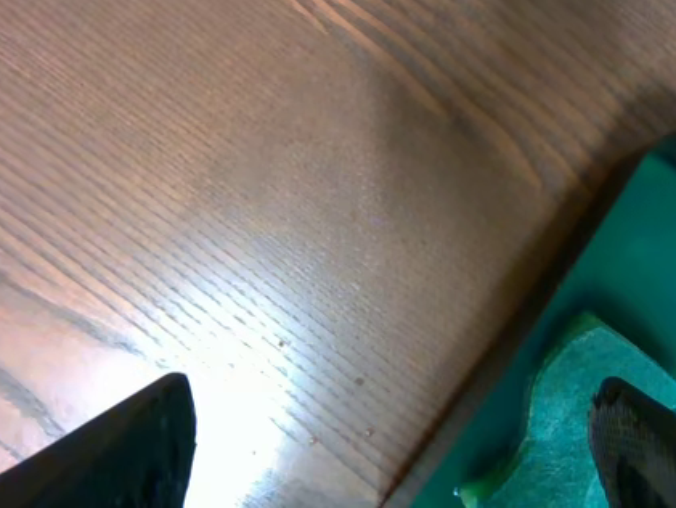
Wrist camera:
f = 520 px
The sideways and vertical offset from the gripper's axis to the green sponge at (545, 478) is 7 cm right and 15 cm down.
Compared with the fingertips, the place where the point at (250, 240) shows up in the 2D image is higher.
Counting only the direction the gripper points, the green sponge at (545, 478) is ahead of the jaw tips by 10 cm.
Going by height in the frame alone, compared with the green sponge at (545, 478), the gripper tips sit higher.
